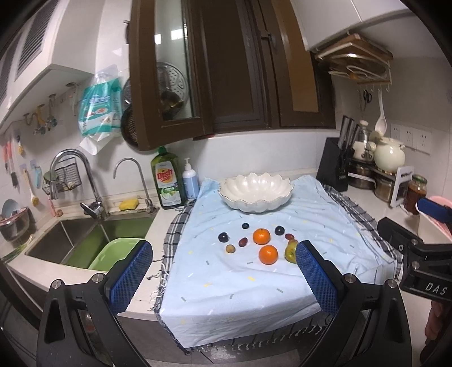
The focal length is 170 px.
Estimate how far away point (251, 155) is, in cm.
75.2
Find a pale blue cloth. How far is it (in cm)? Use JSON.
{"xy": [220, 294], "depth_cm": 29.9}
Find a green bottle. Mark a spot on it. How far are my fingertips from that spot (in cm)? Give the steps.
Where the fingertips would meet: at (223, 237), depth ≈ 13.1 cm
Green bottle: at (167, 175), depth ≈ 63.6 cm
Forward = object depth − fingertip depth = 63.6 − 13.1 = 50.5 cm
Right of the fingertips ≈ -21.6 cm
Down from the fingertips ≈ -9.8 cm
Straight-line distance = √(forward² + right² + down²) = √(50.5² + (-21.6)² + (-9.8)²) = 55.8 cm
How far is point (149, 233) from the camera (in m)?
0.54
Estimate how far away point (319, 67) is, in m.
0.53
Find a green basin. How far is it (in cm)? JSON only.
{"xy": [118, 249], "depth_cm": 68.3}
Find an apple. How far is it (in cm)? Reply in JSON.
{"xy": [289, 254], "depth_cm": 35.0}
